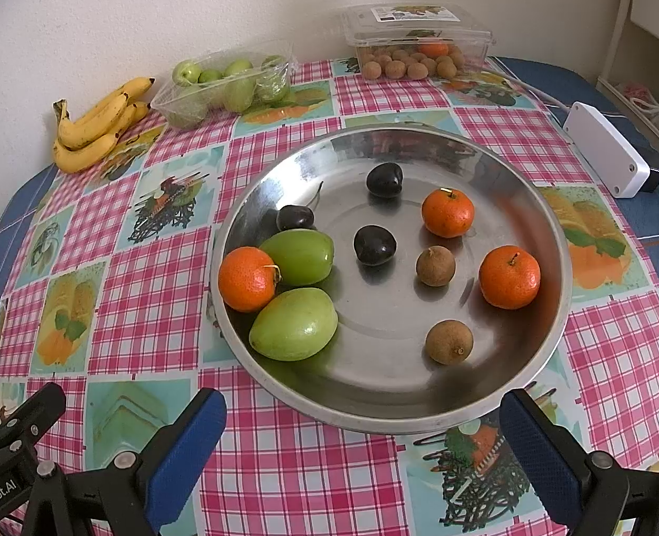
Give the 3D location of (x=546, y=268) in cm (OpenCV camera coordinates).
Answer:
(13.6, -0.3, 17.2)

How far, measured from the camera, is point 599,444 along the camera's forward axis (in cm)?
12.2

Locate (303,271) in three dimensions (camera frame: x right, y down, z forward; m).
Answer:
(-0.015, 0.002, 0.194)

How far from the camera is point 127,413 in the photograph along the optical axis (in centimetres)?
18.4

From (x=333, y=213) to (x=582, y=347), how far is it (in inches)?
8.09

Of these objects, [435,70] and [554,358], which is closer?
[554,358]

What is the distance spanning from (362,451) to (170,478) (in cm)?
12.0

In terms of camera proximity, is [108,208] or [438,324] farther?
[108,208]

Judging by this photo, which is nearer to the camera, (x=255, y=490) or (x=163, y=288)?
(x=255, y=490)

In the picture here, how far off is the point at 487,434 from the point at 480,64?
0.42m

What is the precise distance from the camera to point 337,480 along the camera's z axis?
147 millimetres

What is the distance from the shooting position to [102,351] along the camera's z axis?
0.22 metres

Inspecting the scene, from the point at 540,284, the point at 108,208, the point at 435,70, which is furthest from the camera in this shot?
the point at 435,70

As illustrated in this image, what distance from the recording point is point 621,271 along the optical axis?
0.591 ft

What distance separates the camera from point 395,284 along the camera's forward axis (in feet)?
0.68

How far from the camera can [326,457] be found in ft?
0.51

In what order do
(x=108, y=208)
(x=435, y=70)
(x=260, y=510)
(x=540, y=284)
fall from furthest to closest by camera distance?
(x=435, y=70) > (x=108, y=208) > (x=540, y=284) > (x=260, y=510)

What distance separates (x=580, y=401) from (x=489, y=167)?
0.592ft

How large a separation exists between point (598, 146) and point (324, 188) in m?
0.28

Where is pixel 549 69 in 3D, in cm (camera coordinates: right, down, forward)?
(35.8, -35.4, 37.8)

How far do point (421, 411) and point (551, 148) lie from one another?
29.6 cm

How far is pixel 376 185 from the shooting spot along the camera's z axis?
0.777 feet

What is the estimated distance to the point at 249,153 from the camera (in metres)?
0.31
